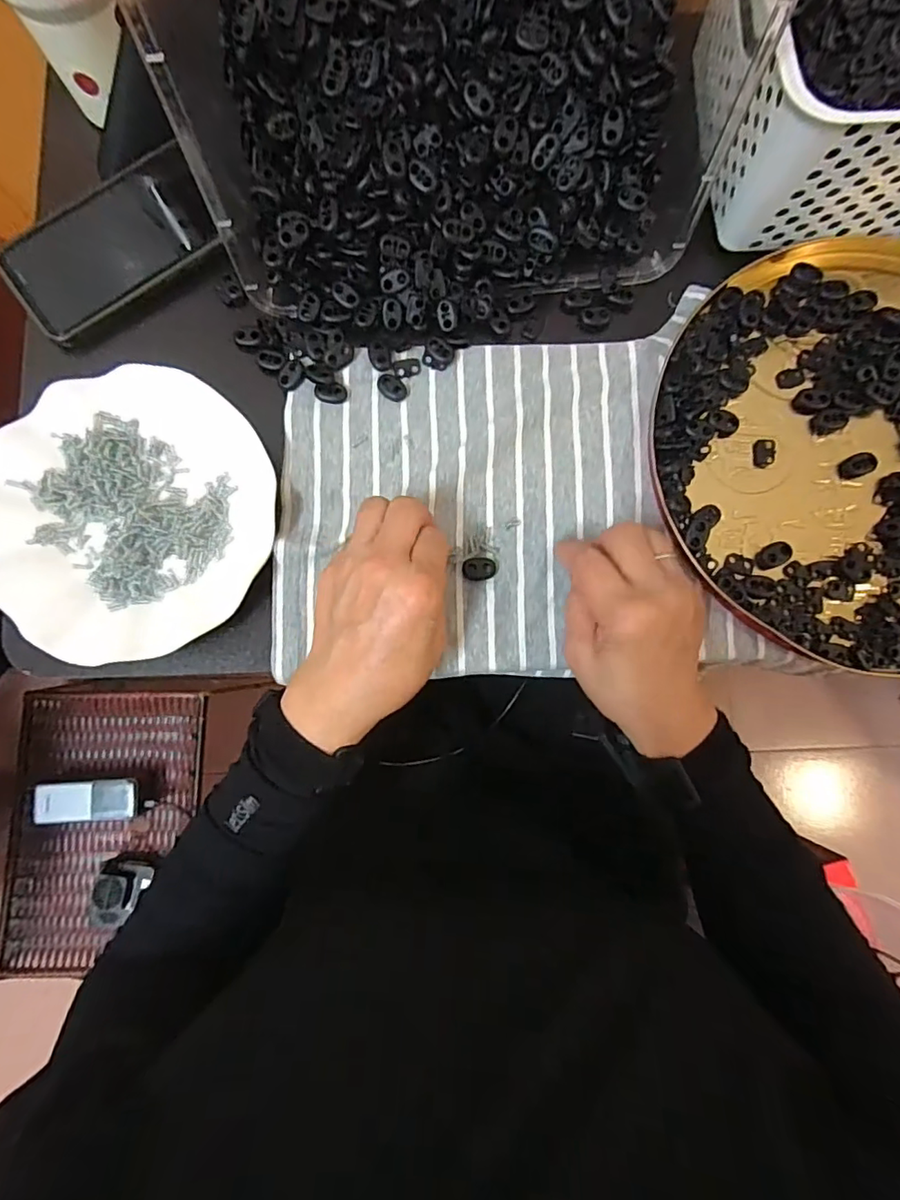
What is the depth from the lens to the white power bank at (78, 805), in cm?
70.5
